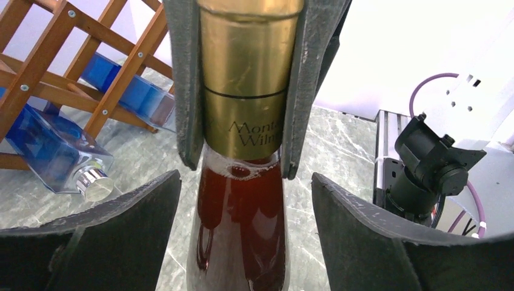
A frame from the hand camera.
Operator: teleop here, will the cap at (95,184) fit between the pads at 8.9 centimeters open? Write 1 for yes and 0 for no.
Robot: 1
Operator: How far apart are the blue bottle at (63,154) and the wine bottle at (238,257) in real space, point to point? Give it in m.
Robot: 0.299 meters
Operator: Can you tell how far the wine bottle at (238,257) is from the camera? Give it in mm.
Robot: 108 millimeters
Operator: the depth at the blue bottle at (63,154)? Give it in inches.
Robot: 12.1 inches
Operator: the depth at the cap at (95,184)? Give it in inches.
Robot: 11.9 inches
